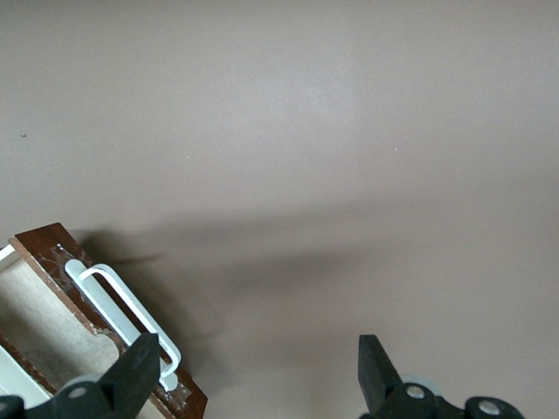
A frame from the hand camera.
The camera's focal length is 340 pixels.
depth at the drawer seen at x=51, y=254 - 16.7 inches
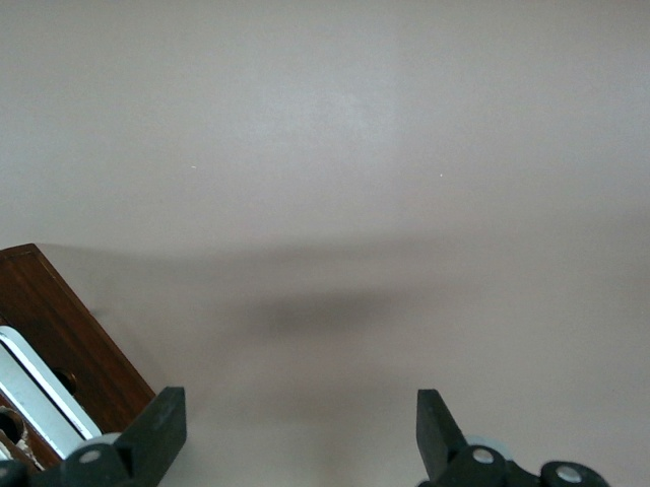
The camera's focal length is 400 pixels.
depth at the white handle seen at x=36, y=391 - 16.0 inches
